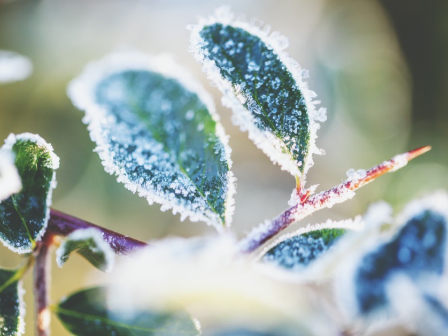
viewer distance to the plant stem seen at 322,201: 6 centimetres
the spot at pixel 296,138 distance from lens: 6 centimetres
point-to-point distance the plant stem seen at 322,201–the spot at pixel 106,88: 3 centimetres
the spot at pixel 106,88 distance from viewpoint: 7 centimetres
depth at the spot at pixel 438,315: 6 centimetres
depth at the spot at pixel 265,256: 6 centimetres
